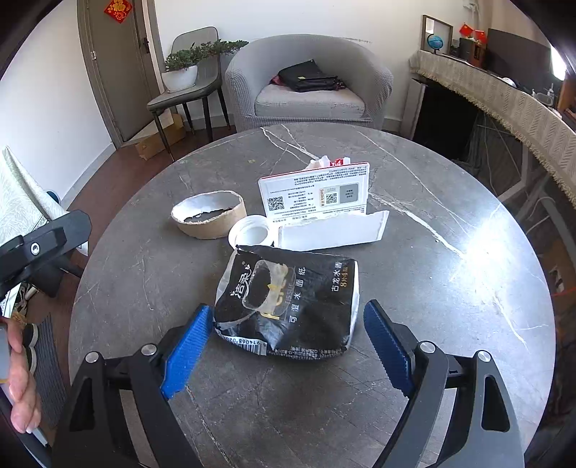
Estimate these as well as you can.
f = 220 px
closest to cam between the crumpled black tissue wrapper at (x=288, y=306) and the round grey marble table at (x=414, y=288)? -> The crumpled black tissue wrapper.
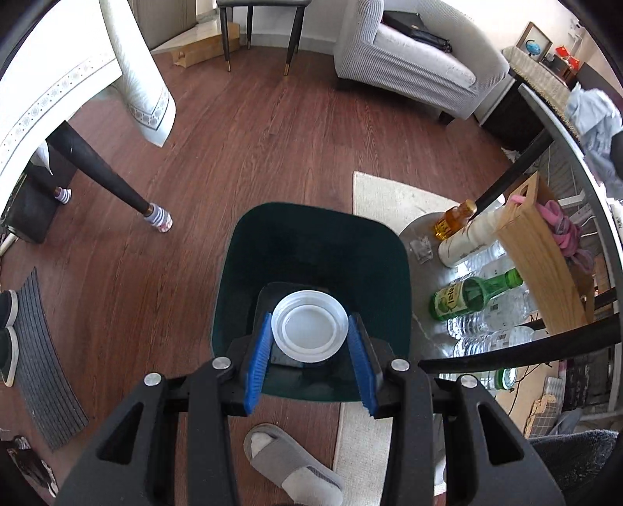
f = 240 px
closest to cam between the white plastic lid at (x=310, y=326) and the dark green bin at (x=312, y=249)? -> The white plastic lid.
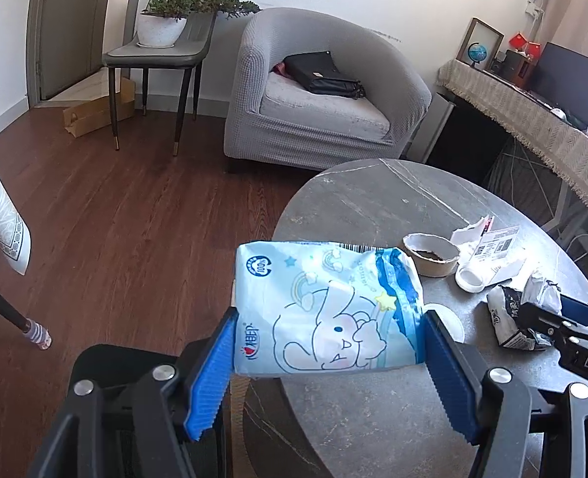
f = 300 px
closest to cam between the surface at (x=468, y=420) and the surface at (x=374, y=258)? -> The surface at (x=468, y=420).
